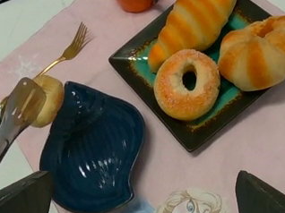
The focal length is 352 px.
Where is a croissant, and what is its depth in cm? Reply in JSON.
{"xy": [193, 21], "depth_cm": 46.4}
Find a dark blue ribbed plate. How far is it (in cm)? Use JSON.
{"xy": [93, 149], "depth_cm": 47.6}
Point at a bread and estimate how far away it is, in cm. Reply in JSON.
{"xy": [48, 98], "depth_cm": 42.4}
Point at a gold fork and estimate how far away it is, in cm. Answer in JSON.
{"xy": [64, 55], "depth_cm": 59.3}
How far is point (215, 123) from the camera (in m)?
0.443
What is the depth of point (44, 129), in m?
0.547
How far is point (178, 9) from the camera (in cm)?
47.5
